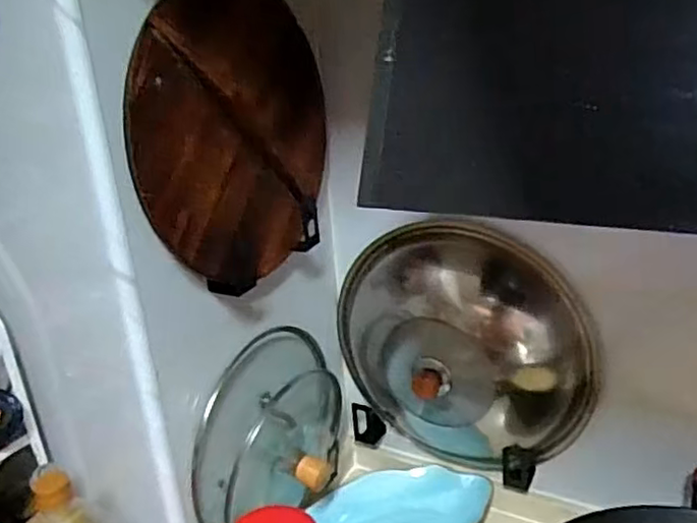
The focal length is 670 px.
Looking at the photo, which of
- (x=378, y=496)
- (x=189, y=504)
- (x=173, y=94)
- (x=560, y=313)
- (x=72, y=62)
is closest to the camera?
(x=72, y=62)

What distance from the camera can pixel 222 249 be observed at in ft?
2.302

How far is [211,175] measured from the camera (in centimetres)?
68.3

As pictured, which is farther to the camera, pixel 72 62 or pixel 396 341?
pixel 396 341

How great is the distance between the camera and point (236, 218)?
71.3 centimetres

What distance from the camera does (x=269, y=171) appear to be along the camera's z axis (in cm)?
74.9

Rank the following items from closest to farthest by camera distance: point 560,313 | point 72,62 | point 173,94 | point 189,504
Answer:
1. point 72,62
2. point 173,94
3. point 189,504
4. point 560,313

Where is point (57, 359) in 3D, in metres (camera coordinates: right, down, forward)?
(-0.360, 0.121, 0.812)

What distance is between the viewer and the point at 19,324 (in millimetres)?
772

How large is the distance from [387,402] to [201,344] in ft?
1.149

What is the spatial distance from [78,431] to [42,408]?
0.190ft

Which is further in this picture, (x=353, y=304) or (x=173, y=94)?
(x=353, y=304)

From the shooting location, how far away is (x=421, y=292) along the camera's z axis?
917mm

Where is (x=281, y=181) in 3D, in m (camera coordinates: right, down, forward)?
(-0.078, -0.092, 0.775)

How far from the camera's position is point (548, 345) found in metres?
0.856

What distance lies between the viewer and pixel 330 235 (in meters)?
0.949

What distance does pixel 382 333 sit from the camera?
94.5 cm

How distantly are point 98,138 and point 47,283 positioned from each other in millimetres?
286

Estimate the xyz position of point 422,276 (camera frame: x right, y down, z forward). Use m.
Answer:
(0.100, 0.020, 0.907)

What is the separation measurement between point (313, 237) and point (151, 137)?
0.884 feet

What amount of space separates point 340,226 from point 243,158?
26.9 cm

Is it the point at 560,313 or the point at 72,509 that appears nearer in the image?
the point at 72,509

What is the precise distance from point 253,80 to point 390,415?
1.750ft
